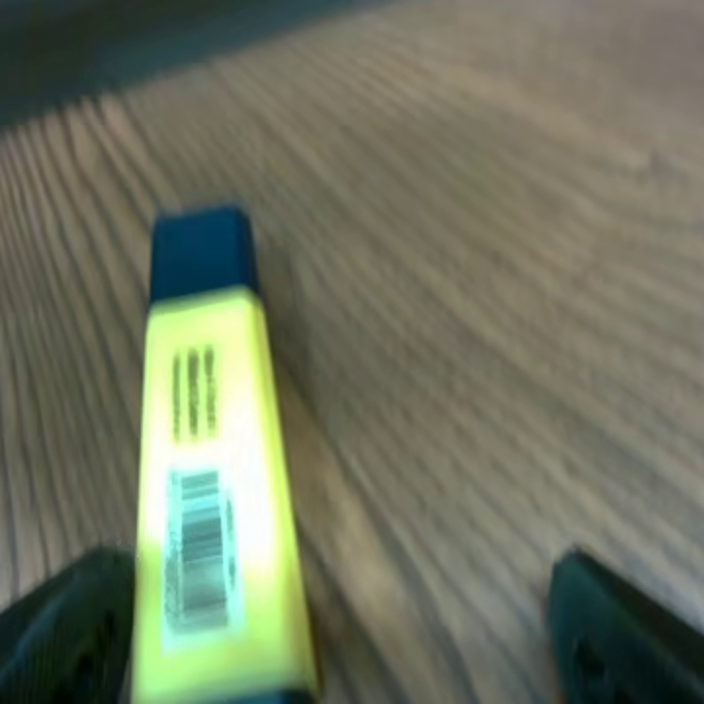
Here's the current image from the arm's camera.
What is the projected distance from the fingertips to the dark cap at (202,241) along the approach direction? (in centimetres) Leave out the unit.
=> 6.8
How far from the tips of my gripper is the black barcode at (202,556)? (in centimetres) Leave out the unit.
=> 2.2
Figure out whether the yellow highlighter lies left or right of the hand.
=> left
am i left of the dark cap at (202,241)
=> No
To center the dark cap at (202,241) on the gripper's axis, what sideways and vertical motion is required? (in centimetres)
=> left by 3.3, up by 3.4
